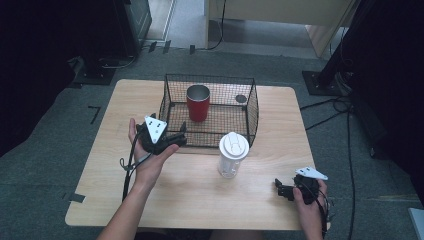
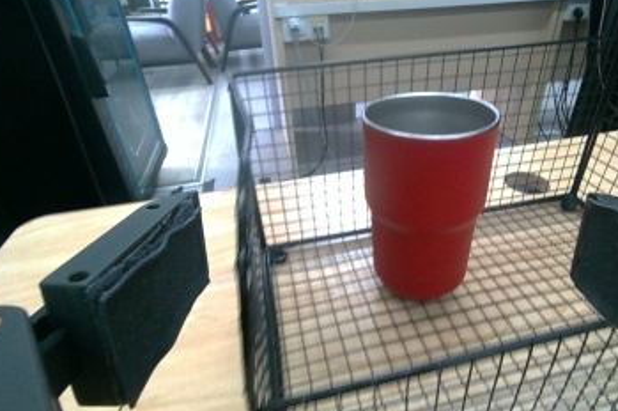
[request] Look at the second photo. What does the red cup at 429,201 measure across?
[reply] around 3.0 inches
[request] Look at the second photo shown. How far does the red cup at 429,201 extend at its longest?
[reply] around 5.8 inches
